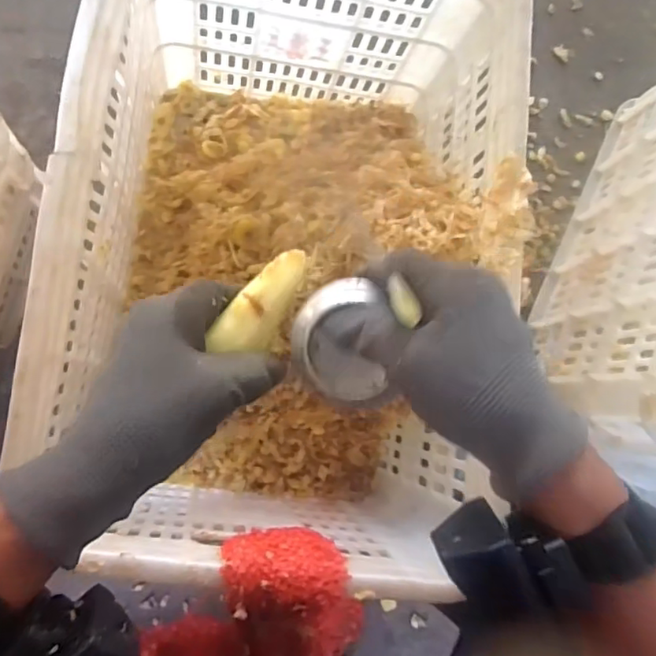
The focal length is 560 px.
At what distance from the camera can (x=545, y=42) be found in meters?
0.813

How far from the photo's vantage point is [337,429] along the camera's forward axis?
2.081 ft

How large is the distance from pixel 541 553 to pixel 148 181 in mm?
580

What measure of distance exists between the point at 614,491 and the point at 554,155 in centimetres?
67.5

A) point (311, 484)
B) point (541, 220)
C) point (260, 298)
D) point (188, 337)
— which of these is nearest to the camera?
point (188, 337)

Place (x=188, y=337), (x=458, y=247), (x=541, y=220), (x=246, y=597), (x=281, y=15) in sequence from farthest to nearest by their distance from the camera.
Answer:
1. (x=541, y=220)
2. (x=281, y=15)
3. (x=458, y=247)
4. (x=246, y=597)
5. (x=188, y=337)

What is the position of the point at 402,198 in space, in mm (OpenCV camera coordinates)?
(64, -117, 504)

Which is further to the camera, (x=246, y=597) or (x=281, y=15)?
(x=281, y=15)

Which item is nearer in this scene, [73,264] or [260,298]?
[260,298]

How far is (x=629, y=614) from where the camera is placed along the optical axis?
0.245 meters

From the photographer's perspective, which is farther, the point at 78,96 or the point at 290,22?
the point at 290,22

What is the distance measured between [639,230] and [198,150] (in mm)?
504

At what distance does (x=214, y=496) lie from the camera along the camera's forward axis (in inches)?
23.65

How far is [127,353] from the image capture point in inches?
9.31

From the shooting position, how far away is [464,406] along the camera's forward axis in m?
0.237

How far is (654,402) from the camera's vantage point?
19.08 inches

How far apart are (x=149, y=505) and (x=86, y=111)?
340 mm

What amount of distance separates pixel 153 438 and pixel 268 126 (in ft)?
1.828

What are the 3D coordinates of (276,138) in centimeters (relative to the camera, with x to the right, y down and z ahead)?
(-6.7, -23.5, 67.9)

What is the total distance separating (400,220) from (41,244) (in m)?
0.291

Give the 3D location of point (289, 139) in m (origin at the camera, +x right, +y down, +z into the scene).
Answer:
(-0.052, -0.237, 0.692)

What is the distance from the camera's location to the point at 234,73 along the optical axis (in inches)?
25.78

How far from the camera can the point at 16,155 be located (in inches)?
20.14
